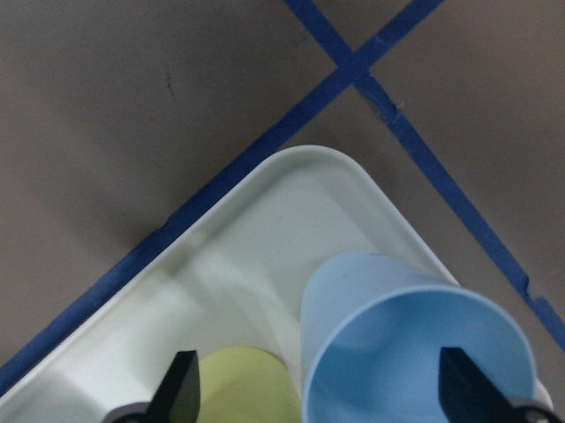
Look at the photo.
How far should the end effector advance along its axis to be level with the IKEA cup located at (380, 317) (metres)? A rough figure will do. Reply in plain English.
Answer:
Projected onto the approach axis, the distance from the fingertips to the IKEA cup located at (380, 317) comes to 0.05 m.
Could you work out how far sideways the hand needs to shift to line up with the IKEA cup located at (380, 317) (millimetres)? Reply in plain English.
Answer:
Taken left-right from the claw, the IKEA cup located at (380, 317) is located 36 mm right.
